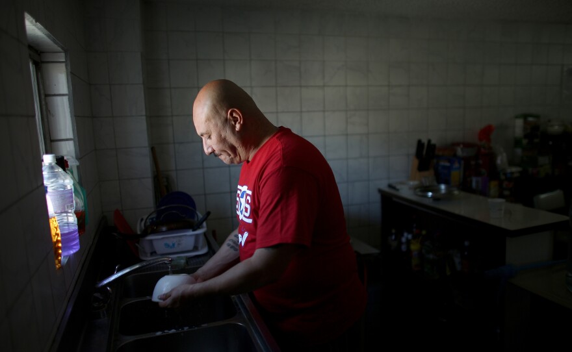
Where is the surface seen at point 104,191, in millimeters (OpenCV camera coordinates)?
(-969, 82, 2053)

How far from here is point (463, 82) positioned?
3.07m

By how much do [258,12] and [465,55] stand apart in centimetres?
169

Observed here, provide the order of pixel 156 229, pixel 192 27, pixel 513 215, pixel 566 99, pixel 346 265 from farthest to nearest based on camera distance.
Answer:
1. pixel 566 99
2. pixel 192 27
3. pixel 513 215
4. pixel 156 229
5. pixel 346 265

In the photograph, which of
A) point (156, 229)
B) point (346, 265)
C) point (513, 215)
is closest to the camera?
point (346, 265)

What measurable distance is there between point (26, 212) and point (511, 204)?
242 cm

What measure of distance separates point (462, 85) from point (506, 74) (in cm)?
44

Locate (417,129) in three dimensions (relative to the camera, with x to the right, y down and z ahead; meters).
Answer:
(1.03, -0.36, 3.00)

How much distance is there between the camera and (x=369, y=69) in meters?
2.80

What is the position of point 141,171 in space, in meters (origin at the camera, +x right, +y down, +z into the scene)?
(-0.80, -0.02, 2.12)

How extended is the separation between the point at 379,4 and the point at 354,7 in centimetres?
16

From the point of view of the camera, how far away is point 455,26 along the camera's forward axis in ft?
9.77

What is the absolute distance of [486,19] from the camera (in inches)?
118

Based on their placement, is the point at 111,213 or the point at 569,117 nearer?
the point at 111,213

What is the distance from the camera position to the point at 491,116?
3184 mm

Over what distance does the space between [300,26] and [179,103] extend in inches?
38.0

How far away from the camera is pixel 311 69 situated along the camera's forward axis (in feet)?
8.74

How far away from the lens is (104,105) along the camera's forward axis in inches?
78.5

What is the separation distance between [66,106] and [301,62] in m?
1.61

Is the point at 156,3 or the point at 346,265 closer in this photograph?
the point at 346,265

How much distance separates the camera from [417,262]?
8.48 ft

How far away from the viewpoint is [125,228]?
183cm

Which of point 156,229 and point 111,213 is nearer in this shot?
point 156,229
